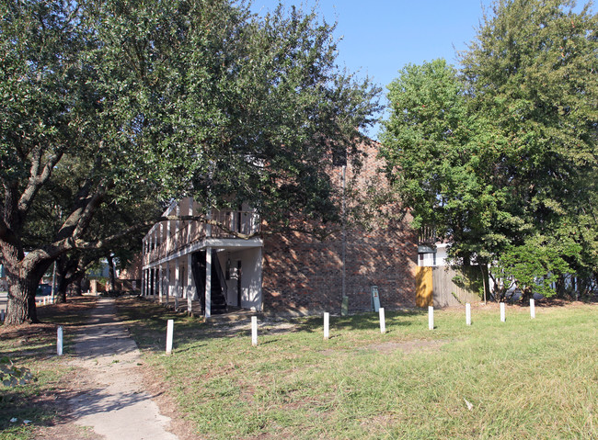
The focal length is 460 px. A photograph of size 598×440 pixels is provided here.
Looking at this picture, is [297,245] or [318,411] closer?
[318,411]

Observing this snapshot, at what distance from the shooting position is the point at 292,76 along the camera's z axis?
11.9 metres

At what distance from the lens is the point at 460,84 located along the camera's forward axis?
61.3 ft

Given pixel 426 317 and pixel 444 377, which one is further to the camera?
pixel 426 317

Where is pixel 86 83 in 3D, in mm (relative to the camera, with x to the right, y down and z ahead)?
(-4408, -2850, 9586)

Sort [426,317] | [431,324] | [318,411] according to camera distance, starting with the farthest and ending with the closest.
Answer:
[426,317]
[431,324]
[318,411]

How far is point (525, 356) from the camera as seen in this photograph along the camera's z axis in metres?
7.93

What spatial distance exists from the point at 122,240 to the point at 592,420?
3291 centimetres

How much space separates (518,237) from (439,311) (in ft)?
16.5

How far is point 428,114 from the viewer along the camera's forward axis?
18188 millimetres

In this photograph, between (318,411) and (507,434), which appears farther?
(318,411)

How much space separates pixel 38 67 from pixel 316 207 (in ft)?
25.1

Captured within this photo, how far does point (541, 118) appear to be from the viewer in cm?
1869

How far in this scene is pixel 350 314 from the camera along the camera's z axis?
19.0 meters

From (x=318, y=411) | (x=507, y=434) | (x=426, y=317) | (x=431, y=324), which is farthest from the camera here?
(x=426, y=317)

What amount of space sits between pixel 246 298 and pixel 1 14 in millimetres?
12710

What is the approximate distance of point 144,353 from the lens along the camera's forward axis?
10781 mm

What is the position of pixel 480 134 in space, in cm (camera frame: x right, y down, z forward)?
(710, -334, 1802)

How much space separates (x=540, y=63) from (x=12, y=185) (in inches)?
789

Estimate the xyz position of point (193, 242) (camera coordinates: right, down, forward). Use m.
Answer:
(-4.24, 0.89, 18.58)

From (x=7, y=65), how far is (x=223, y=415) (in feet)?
29.5

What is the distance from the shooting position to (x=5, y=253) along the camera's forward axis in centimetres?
1498

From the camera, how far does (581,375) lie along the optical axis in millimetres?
6266
